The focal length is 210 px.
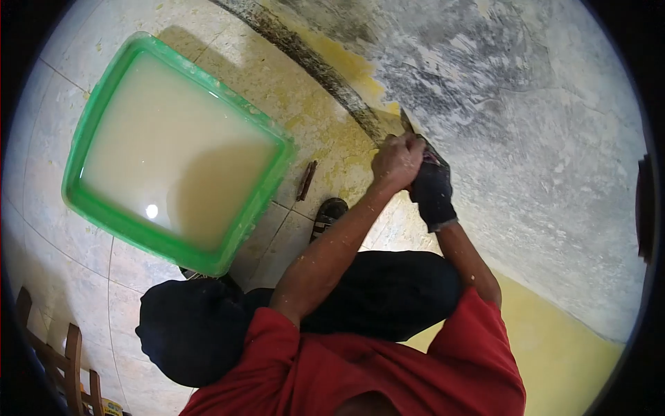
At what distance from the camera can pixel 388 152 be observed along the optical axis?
324 millimetres

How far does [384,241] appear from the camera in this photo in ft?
2.752

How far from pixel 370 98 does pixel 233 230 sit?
15.33 inches

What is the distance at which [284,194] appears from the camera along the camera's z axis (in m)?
0.519

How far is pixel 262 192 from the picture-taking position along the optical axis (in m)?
0.373

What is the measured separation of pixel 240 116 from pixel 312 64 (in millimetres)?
200

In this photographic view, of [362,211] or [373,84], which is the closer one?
[362,211]

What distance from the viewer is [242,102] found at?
0.910ft

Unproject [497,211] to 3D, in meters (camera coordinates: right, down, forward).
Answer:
(0.457, 0.008, 0.441)

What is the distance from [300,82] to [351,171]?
0.949 feet

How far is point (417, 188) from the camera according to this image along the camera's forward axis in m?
0.325

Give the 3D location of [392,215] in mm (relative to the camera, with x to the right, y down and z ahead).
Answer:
(250, 26, 803)

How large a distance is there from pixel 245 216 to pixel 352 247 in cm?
20.6

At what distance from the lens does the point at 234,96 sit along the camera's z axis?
0.859 feet

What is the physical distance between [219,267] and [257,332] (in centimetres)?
21.5

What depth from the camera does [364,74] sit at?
33.0 centimetres

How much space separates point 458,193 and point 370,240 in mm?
369

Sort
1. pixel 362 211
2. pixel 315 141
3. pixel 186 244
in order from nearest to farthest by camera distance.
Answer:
pixel 362 211 → pixel 186 244 → pixel 315 141

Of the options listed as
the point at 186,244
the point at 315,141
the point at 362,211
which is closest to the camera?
the point at 362,211

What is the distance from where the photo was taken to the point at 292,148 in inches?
14.03

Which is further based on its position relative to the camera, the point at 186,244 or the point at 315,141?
the point at 315,141

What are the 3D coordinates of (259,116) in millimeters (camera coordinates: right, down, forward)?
(-107, -143, 297)
